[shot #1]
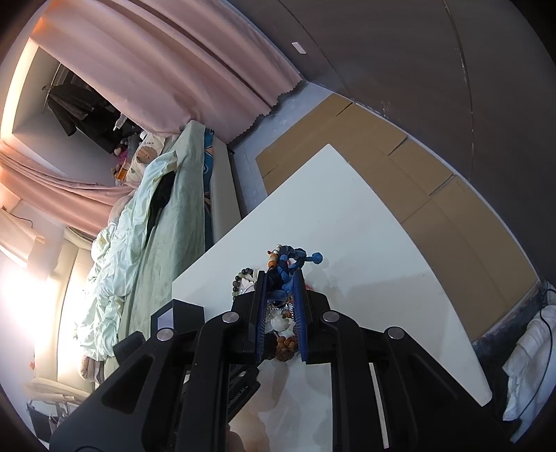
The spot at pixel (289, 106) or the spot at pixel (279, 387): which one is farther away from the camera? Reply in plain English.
For the spot at pixel (289, 106) versus the spot at pixel (279, 387), the deeper object is the spot at pixel (289, 106).

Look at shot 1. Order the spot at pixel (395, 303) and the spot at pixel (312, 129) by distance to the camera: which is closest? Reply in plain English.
Comparing how far the spot at pixel (395, 303) and the spot at pixel (312, 129) are from the camera, the nearer is the spot at pixel (395, 303).

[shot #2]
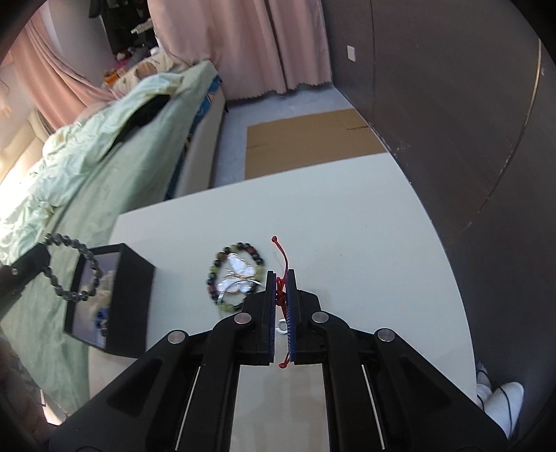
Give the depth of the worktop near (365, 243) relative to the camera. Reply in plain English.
Along the camera's viewing axis, the worktop near (365, 243) is 19.4 centimetres out.

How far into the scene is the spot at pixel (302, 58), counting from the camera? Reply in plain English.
In camera coordinates, the spot at pixel (302, 58) has a depth of 114.5 centimetres.

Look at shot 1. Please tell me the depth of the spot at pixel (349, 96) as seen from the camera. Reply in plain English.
Along the camera's viewing axis, the spot at pixel (349, 96) is 98.7 centimetres out.

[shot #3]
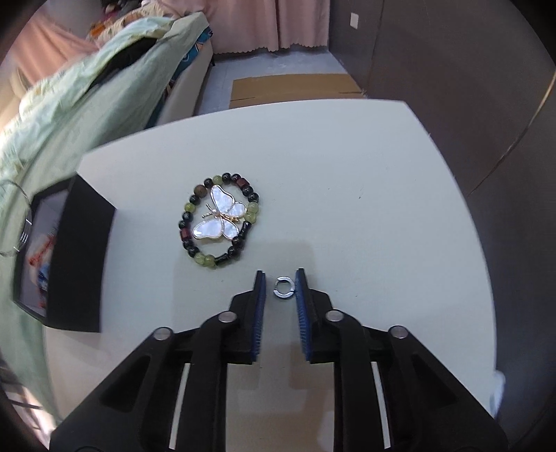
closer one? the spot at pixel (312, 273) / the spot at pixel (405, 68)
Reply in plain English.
Out of the spot at pixel (312, 273) and the spot at pixel (405, 68), closest to the camera is the spot at pixel (312, 273).

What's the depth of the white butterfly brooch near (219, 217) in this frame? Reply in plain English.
The white butterfly brooch near (219, 217) appears at a camera distance of 14.8 centimetres.

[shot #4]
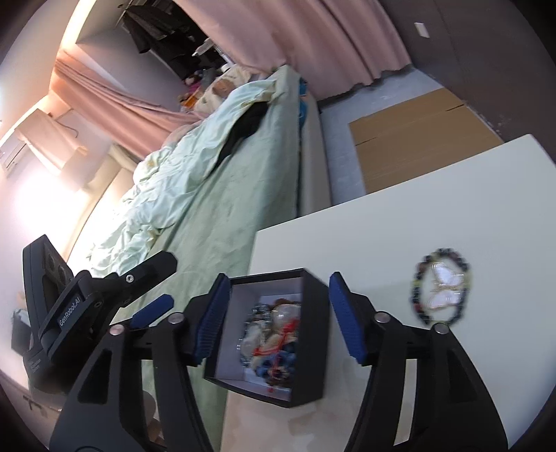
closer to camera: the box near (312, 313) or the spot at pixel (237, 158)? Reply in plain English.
Looking at the box near (312, 313) and the spot at pixel (237, 158), what sits nearer the lens is the box near (312, 313).

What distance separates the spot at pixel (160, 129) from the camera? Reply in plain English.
From where the picture was taken, the spot at pixel (160, 129) is about 168.7 centimetres away.

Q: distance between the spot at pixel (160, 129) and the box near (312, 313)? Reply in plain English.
The 3D distance between the spot at pixel (160, 129) and the box near (312, 313) comes to 214.8 centimetres.

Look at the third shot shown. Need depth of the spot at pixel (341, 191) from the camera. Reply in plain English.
Along the camera's viewing axis, the spot at pixel (341, 191) is 15.3 centimetres out.

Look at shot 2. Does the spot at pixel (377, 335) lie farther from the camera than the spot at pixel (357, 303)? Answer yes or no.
no

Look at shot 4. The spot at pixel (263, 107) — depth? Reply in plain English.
The spot at pixel (263, 107) sits 67.8 centimetres from the camera.

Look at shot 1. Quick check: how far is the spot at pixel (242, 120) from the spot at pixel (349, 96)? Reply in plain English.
A straight line from the spot at pixel (242, 120) to the spot at pixel (349, 96) would be 85.8 centimetres long.

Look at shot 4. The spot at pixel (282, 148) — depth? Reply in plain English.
The distance between the lens and the spot at pixel (282, 148) is 56.3 centimetres.

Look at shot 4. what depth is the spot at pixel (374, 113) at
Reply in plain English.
From the lens, the spot at pixel (374, 113) is about 104.2 centimetres away.

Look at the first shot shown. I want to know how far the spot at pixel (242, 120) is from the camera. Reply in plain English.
The depth of the spot at pixel (242, 120) is 151.0 centimetres.

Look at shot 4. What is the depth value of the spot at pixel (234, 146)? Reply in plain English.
The spot at pixel (234, 146) is at a depth of 65.7 centimetres.

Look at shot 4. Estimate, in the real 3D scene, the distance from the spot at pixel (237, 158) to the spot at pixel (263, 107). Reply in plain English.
The distance of the spot at pixel (237, 158) from the spot at pixel (263, 107) is about 23.2 centimetres.

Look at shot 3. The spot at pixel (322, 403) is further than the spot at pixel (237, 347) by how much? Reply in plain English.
From the viewpoint, the spot at pixel (322, 403) is farther than the spot at pixel (237, 347) by approximately 3.1 centimetres.

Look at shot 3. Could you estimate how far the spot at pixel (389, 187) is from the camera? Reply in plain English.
The depth of the spot at pixel (389, 187) is 15.2 centimetres.

